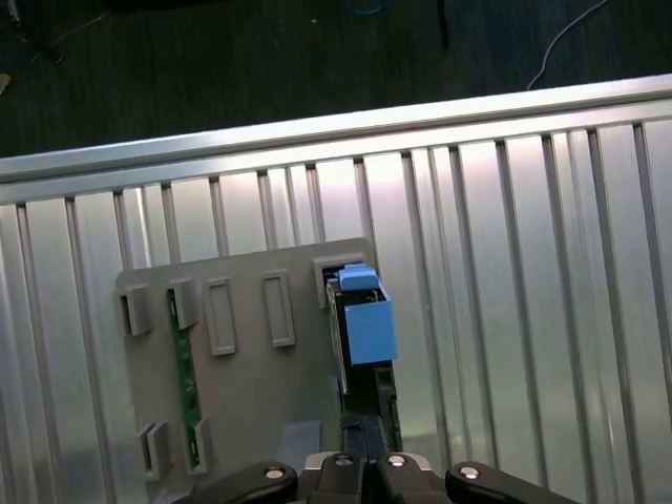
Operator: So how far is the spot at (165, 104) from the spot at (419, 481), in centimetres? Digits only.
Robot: 125.2
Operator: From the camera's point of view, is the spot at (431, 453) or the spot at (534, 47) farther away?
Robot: spot at (534, 47)
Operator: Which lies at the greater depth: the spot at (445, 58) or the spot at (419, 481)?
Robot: spot at (445, 58)
